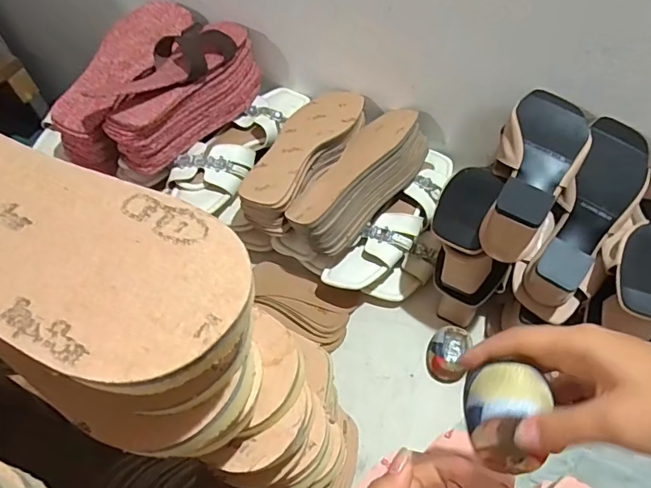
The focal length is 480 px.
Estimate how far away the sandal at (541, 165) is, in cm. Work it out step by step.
Edge pixels: (564, 99), (491, 257)
Physical span ~ 19.3 cm
Apparent span = sqrt((564 - 491)**2 + (257 - 99)**2) = 174 px
Distance from the camera = focal length * physical span / apparent span = 480 * 19.3 / 174 = 53.2 cm
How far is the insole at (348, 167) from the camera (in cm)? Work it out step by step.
Edge pixels: (285, 214), (419, 130)
Physical span ~ 20.8 cm
Apparent span = sqrt((419 - 285)**2 + (214 - 130)**2) = 158 px
Distance from the camera = focal length * physical span / apparent span = 480 * 20.8 / 158 = 63.2 cm
